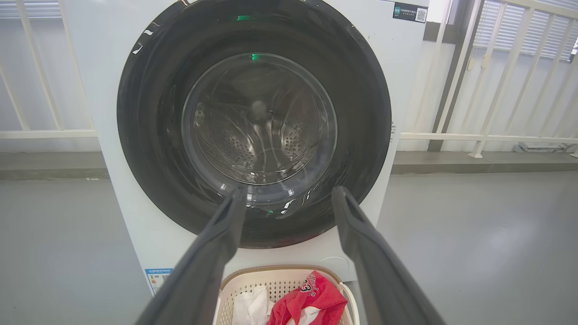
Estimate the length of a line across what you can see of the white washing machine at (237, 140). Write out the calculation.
Actual size ≈ 67.4 cm
Opposite edges: (99, 140), (397, 140)
Apparent size = 397 - 99 = 298 px
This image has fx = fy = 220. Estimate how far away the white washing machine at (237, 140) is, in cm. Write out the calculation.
Depth = focal length * actual size / apparent size = 220 * 67.4 / 298 = 49.8 cm
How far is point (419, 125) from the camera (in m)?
1.596
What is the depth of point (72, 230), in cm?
83.3
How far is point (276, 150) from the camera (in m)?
0.535
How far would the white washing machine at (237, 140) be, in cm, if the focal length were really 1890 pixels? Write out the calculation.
Depth = focal length * actual size / apparent size = 1890 * 67.4 / 298 = 427.5 cm
